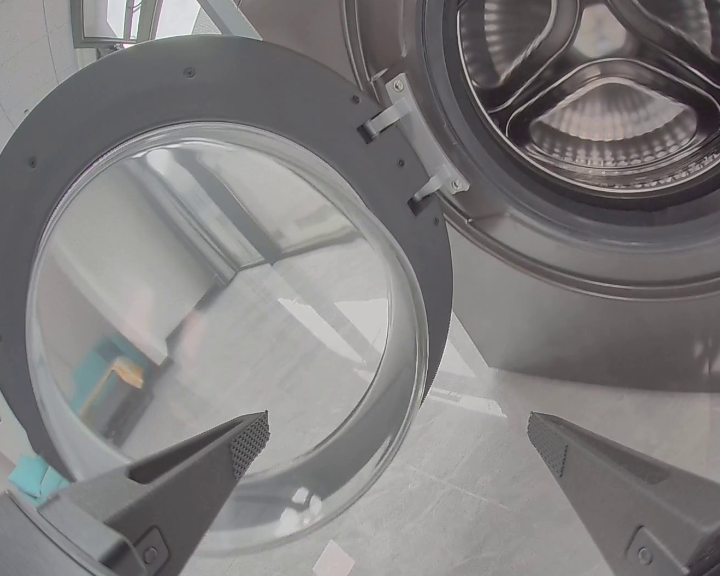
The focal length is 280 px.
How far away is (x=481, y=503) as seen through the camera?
371 mm

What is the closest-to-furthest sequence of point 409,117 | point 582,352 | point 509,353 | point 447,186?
1. point 409,117
2. point 447,186
3. point 582,352
4. point 509,353

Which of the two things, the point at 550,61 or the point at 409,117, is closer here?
the point at 409,117

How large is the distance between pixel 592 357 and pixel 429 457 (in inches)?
13.56

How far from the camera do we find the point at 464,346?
0.63 metres

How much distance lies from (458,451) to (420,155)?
494 mm

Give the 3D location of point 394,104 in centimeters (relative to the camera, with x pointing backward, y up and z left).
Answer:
(-23.3, 17.0, -2.9)

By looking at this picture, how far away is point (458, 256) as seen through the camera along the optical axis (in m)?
0.34

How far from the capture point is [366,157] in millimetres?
224

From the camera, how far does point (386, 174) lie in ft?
0.77

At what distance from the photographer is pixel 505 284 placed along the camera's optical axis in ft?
1.08

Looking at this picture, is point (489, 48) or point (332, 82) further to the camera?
point (489, 48)

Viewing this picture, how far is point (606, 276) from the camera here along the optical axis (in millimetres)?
229

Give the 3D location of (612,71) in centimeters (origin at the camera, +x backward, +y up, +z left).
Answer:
(-25.0, 31.9, -36.5)

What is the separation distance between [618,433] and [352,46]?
60.3 cm

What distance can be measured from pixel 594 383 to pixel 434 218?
0.40 meters

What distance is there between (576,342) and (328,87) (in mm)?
421

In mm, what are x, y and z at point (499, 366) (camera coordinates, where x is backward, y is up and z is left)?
(-506, -156, -267)

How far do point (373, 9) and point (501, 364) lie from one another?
55.9 centimetres

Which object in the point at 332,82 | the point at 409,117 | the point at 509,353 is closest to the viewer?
the point at 332,82

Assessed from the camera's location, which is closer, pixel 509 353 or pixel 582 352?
pixel 582 352

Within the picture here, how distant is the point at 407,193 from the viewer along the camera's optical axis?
9.65 inches

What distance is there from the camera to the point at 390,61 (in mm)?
207
